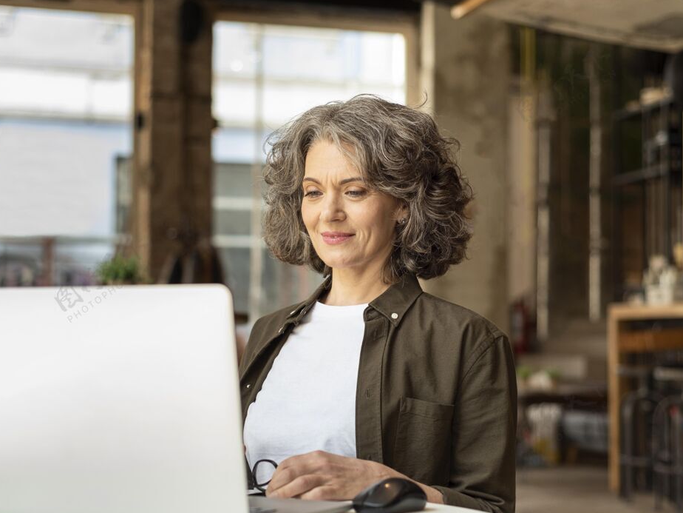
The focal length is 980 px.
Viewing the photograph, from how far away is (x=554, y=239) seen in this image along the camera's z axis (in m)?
11.5

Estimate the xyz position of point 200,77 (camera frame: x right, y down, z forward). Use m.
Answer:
(-1.14, -1.44, 7.96)

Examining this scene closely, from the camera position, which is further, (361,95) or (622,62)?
(622,62)

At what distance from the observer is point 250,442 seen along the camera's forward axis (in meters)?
1.54

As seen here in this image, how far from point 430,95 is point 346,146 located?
610 cm

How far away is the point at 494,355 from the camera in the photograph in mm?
1486

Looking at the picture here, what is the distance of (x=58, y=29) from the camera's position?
342 inches

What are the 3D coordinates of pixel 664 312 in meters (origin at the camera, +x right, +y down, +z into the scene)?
(1.92, 0.33, 5.84)

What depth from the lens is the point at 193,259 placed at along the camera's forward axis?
281 inches

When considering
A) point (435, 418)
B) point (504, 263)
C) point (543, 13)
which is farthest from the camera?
point (504, 263)

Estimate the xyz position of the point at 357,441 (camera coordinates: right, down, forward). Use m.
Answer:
(0.02, 0.28, 1.48)

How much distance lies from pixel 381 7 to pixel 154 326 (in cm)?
751

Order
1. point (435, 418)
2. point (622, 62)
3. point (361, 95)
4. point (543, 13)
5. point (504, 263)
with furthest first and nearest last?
point (622, 62)
point (504, 263)
point (543, 13)
point (361, 95)
point (435, 418)

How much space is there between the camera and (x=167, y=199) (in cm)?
764

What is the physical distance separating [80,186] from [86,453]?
7851 mm

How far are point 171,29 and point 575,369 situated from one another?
16.0 ft

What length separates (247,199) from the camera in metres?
8.83

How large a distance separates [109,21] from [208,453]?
8.31 metres

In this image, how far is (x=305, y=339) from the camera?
64.7 inches

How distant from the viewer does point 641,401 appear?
20.7 feet

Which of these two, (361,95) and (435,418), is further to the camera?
(361,95)

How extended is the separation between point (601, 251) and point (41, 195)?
6352 millimetres
